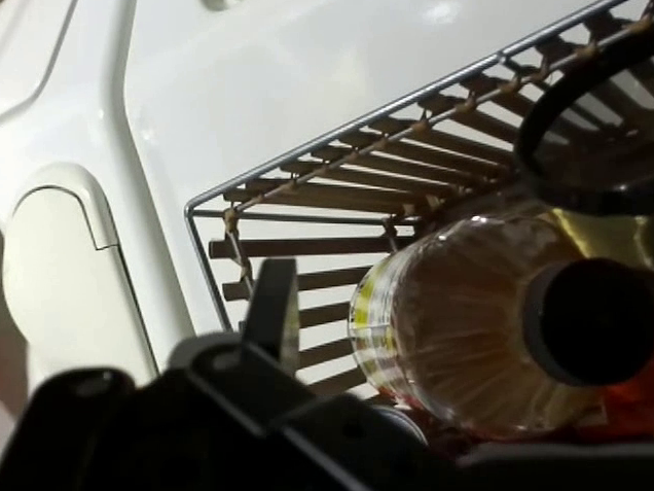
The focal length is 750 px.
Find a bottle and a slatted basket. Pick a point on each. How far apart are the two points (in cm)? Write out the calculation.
Bottle: pixel (501, 323), depth ≈ 20.9 cm
Slatted basket: pixel (340, 202), depth ≈ 35.1 cm
Difference across the image ≈ 5.8 cm
Depth difference = 35.1 − 20.9 = 14.2 cm
Total distance = √(difference across the image² + depth difference²) = √(5.8² + 14.2²) = 15.3 cm
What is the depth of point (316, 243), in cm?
36.0
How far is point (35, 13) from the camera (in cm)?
60.9
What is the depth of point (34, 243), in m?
0.543
